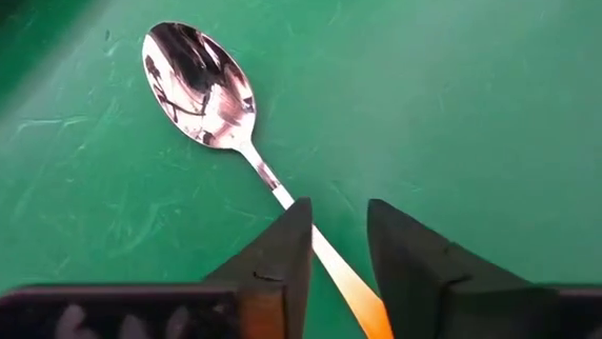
Which side would I find the spoon at pixel (198, 80) on relative to my fingers, left or right? left
How far must you still advance to be level with the orange handle at pixel (338, 275)? I need it in centimetres. Digits only. 0.7
With a tolerance of 1 cm, is the gripper pointed at the orange handle at pixel (338, 275)? no
Along the approach axis only, how far from the fingertips to the spoon at pixel (198, 80)? I need it in centimetres. Digits only. 3.6
